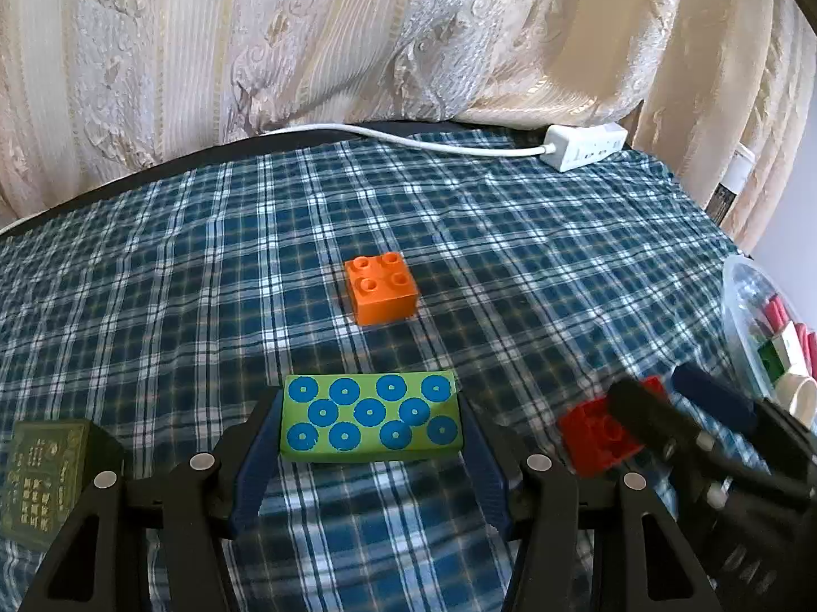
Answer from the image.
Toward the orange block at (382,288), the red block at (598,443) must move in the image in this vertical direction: up.
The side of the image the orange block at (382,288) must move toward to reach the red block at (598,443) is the right.
